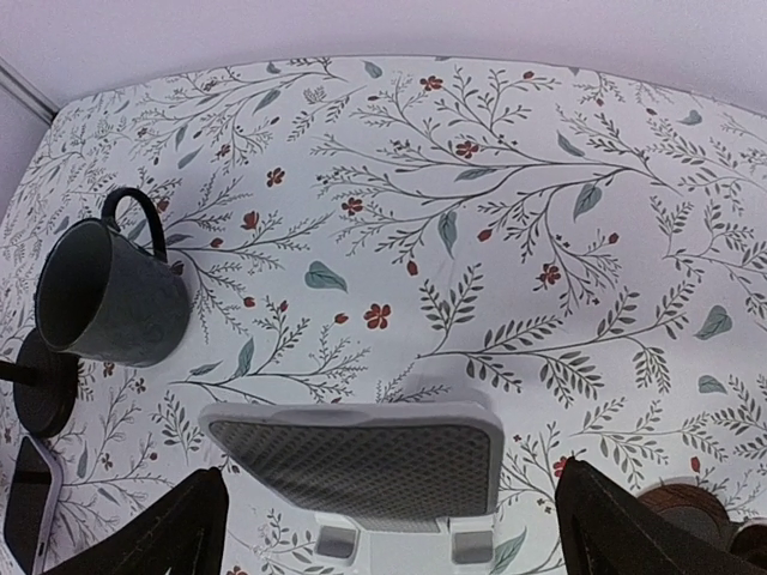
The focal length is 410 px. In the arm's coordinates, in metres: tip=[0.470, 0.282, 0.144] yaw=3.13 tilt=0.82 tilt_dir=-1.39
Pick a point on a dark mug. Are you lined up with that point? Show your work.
Dark mug: at (110, 300)
Going straight down, the gripper lands at: (390, 494)
Offset right in the image ≈ -0.173 m
Offset up in the image ≈ 0.082 m
Image right, in the arm's axes = (cos(yaw), sin(yaw)) = (cos(3.13), sin(3.13)) = (-1.000, 0.012)
Image up, in the arm's axes = (-sin(yaw), cos(yaw)) = (-0.012, -1.000)
Move = offset right × image right + offset up × image up = -0.173 × (-1.000, 0.012) + 0.082 × (-0.012, -1.000) = (0.172, -0.084) m
Target = tip + move = (0.470, 0.282) + (0.172, -0.084) = (0.642, 0.198) m
Length of the move = √(0.172² + (-0.084)²) = 0.191 m
Lined up (within 0.02 m)? 0.191 ≥ 0.02, so no
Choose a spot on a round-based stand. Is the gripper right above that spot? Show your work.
Round-based stand: at (43, 374)
Going straight down, the gripper lands at: (390, 494)
Offset right in the image ≈ -0.351 m
Offset up in the image ≈ 0.046 m
Image right, in the arm's axes = (cos(yaw), sin(yaw)) = (cos(3.13), sin(3.13)) = (-1.000, 0.012)
Image up, in the arm's axes = (-sin(yaw), cos(yaw)) = (-0.012, -1.000)
Move = offset right × image right + offset up × image up = -0.351 × (-1.000, 0.012) + 0.046 × (-0.012, -1.000) = (0.350, -0.050) m
Target = tip + move = (0.470, 0.282) + (0.350, -0.050) = (0.820, 0.232) m
Length of the move = √(0.350² + (-0.050)²) = 0.354 m
Lined up (within 0.02 m)? 0.354 ≥ 0.02, so no
